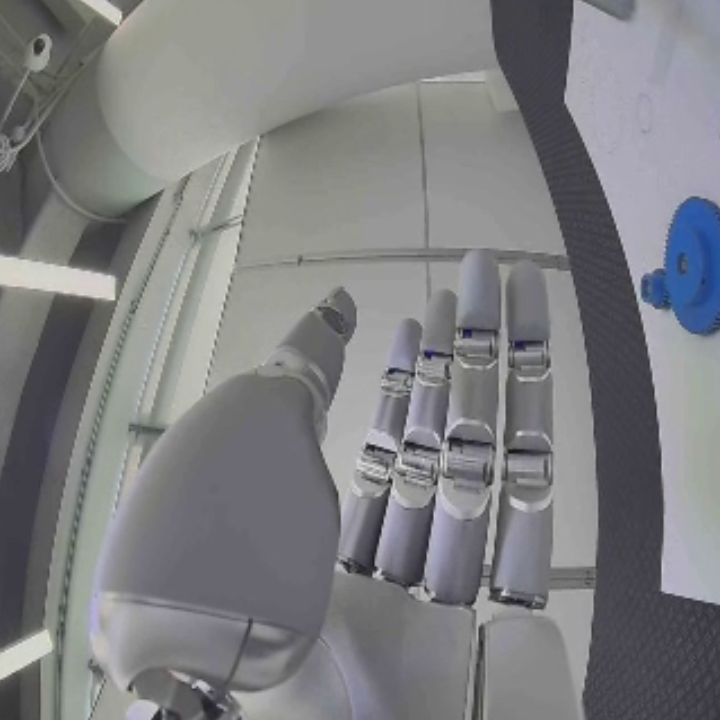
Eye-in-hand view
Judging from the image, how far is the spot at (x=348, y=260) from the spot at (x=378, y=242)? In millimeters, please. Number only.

116

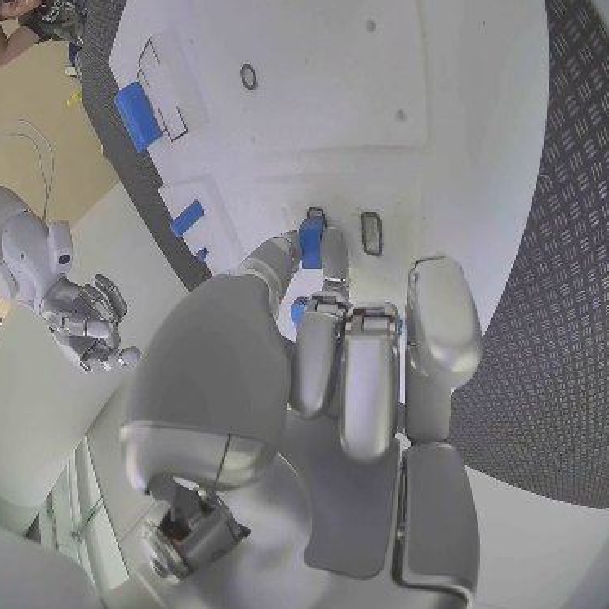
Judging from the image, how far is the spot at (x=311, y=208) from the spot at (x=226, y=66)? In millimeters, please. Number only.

90

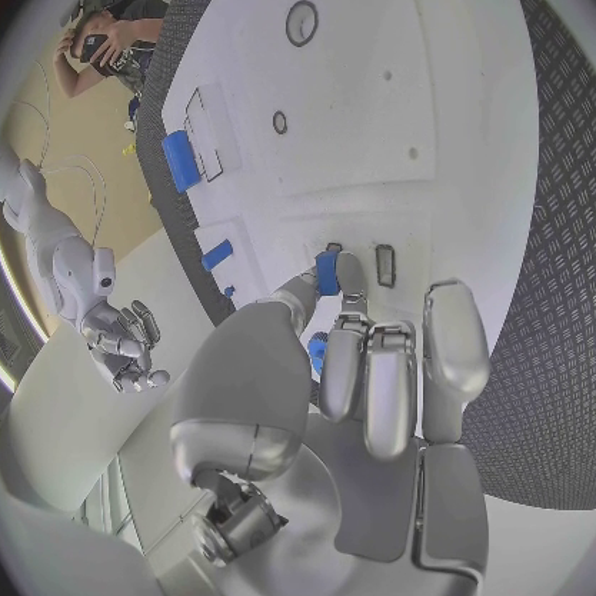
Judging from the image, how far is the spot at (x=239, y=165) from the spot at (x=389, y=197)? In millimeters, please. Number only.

132

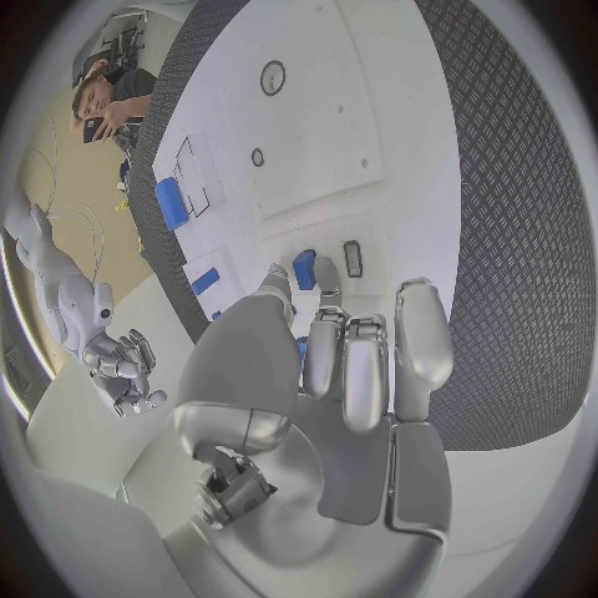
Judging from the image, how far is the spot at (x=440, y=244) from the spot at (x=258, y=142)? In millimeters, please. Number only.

143

